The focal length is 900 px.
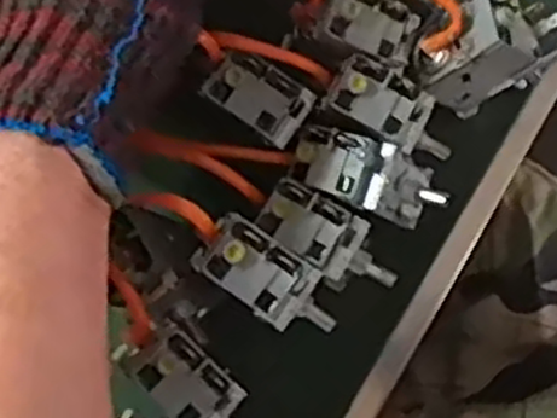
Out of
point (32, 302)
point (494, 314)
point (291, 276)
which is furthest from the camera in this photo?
point (494, 314)

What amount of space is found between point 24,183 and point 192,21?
0.07 m

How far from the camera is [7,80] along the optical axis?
0.892 ft

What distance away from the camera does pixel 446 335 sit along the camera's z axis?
449mm

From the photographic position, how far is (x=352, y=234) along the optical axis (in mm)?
332

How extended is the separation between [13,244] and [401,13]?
0.526 ft

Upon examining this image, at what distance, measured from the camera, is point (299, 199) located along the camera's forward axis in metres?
0.33

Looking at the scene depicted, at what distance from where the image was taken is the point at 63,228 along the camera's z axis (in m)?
0.28

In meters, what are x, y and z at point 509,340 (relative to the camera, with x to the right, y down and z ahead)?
(0.110, 0.063, 0.423)

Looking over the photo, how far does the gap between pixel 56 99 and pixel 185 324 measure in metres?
0.10

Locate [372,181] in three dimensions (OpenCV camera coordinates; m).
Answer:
(0.034, -0.010, 0.326)

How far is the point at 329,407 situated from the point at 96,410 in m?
0.12

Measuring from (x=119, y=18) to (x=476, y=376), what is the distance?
0.811 feet

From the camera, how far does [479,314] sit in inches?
17.15

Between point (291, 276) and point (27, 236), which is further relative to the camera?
point (291, 276)

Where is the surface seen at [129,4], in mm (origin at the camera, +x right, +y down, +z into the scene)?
(-45, -63, 280)

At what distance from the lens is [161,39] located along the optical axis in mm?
286

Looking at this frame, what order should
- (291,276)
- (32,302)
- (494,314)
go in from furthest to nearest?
(494,314)
(291,276)
(32,302)

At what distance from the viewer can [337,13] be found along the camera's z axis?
12.87 inches

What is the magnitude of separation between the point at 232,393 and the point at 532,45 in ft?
0.56

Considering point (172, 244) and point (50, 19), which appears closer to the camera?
point (50, 19)

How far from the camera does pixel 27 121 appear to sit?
0.27 m

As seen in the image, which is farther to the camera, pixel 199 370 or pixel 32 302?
pixel 199 370
